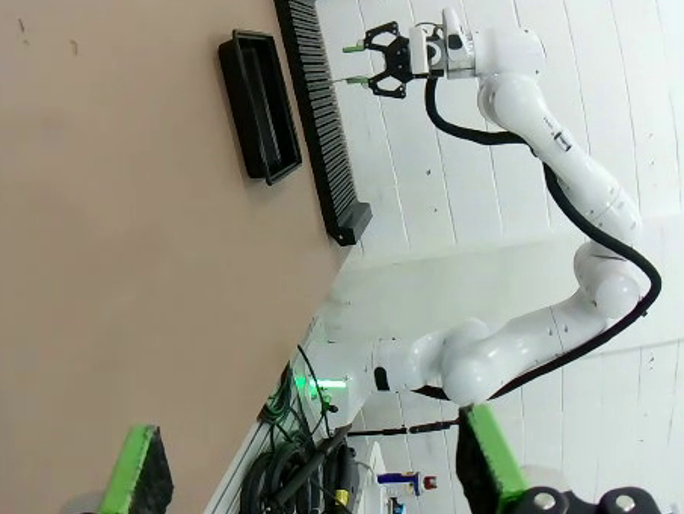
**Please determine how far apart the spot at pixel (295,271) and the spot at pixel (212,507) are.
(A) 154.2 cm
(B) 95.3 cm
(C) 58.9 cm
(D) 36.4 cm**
(D) 36.4 cm

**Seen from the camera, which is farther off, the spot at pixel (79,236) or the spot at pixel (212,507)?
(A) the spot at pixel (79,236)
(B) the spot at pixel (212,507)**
(B) the spot at pixel (212,507)

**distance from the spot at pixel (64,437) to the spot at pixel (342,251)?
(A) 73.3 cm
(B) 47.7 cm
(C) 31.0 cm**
(A) 73.3 cm

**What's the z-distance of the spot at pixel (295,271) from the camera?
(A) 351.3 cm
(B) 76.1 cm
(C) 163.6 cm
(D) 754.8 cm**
(B) 76.1 cm

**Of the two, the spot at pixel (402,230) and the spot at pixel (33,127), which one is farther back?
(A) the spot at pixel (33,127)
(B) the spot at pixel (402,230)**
(B) the spot at pixel (402,230)

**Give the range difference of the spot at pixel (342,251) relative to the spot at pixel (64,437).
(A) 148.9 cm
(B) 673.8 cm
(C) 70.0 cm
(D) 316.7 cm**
(C) 70.0 cm

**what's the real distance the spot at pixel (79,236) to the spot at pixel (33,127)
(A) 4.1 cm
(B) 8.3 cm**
(B) 8.3 cm

